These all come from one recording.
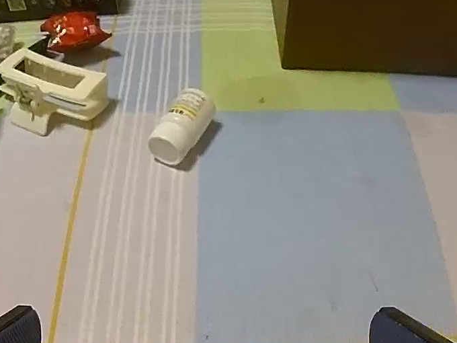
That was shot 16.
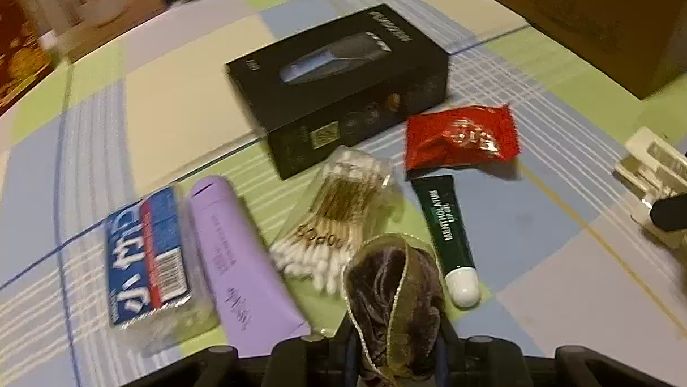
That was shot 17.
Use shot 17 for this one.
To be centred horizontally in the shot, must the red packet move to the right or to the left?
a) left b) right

a

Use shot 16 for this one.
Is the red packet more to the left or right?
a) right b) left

b

